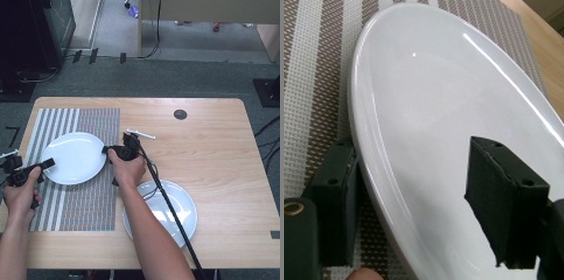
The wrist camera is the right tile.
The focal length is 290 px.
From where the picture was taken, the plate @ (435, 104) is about 16.4 cm away.
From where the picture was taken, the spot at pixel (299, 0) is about 12.7 cm away.
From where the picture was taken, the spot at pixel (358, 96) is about 9.3 cm away.
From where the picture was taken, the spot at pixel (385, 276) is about 10.2 cm away.
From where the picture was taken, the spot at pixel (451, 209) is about 12.4 cm away.
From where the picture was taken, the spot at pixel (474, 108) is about 19.1 cm away.
